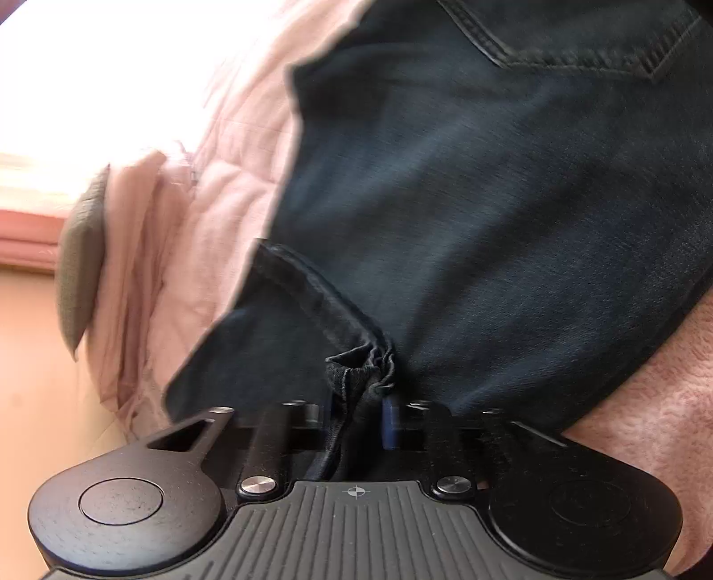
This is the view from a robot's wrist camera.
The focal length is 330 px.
the jeans located at column 490, row 200 camera depth = 14.6 centimeters
point column 194, row 520 vs point column 429, row 34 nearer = point column 194, row 520
point column 405, row 437 depth estimate = 8.8 centimeters
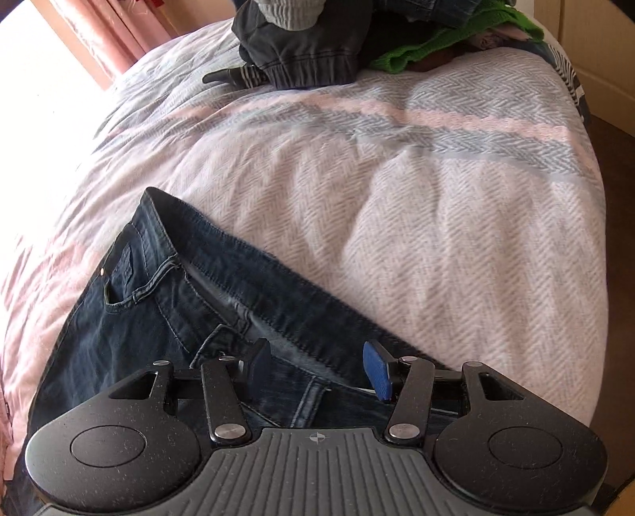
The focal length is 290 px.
point column 244, row 284 camera depth = 20.7 centimeters
point column 463, row 52 vs the dark jeans located at column 167, row 302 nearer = the dark jeans located at column 167, row 302
point column 453, row 255 depth estimate = 18.1 centimeters
